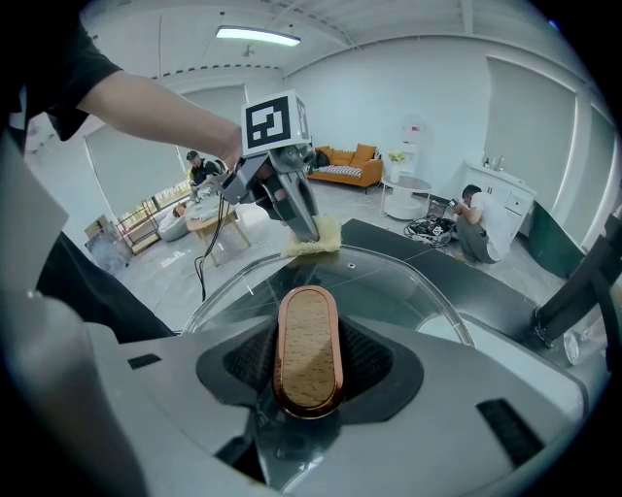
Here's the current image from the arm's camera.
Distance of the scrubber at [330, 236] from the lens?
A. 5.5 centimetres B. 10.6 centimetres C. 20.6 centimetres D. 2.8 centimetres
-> C
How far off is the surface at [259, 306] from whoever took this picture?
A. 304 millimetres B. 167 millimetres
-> B
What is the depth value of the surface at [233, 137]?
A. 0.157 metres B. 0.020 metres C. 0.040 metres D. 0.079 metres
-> A
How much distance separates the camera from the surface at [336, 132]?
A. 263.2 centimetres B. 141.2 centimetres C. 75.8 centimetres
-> A
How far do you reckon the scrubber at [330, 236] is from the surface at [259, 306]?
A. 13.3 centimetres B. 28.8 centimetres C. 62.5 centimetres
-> A
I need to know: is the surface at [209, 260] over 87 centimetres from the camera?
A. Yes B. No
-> A
